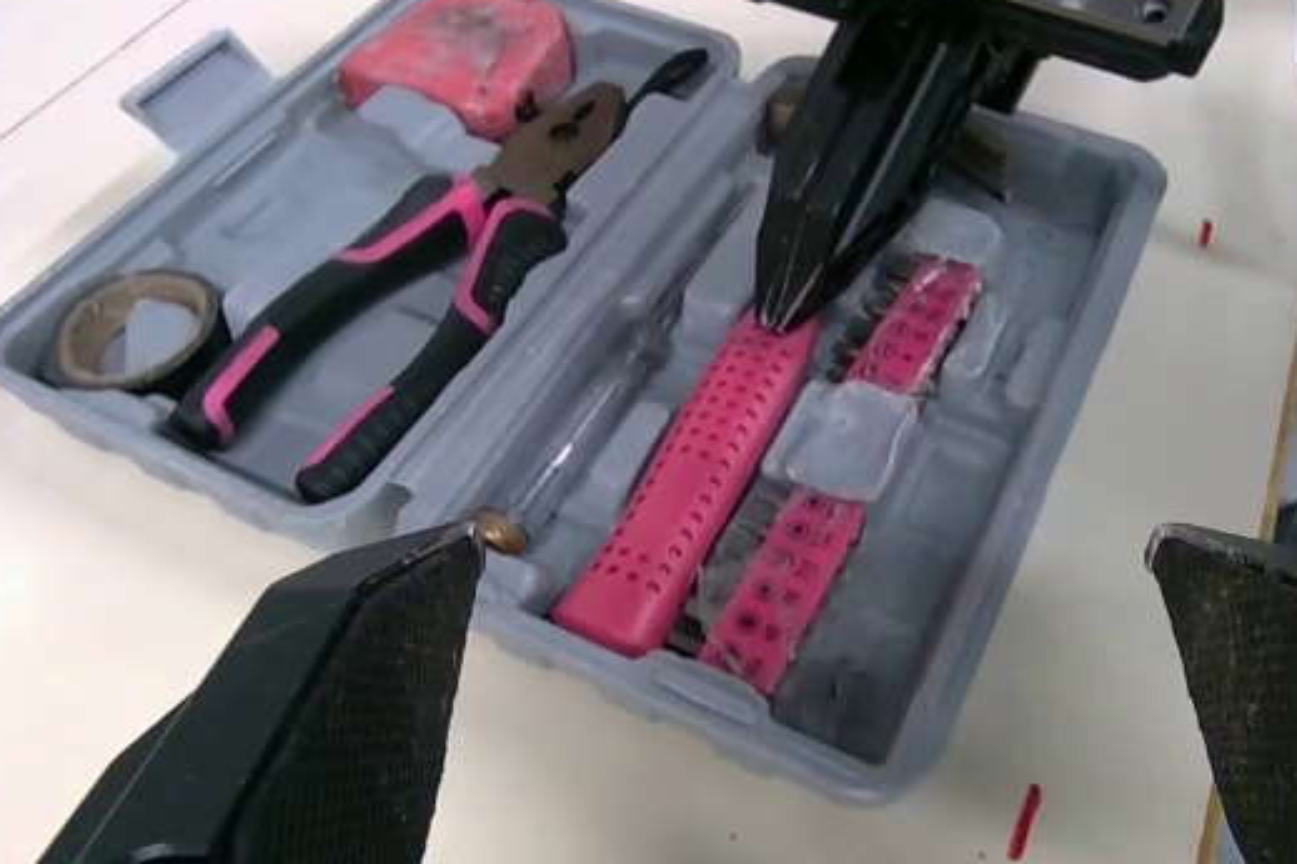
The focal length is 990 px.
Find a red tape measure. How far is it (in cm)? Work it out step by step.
Pixel: (459, 53)
Endpoints: (380, 32), (570, 79)
Span in the image = sqrt((570 - 380)^2 + (79 - 32)^2) = 196 px
Physical span ≈ 6.1 cm
Depth = focal length * physical span / span in the image = 990 * 6.1 / 196 = 30.8 cm
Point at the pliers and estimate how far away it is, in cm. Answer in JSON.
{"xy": [507, 254], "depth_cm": 25.5}
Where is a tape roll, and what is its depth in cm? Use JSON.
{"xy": [128, 329], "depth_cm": 25.2}
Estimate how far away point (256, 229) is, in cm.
27.5
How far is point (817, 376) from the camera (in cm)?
24.0
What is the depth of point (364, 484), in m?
0.217
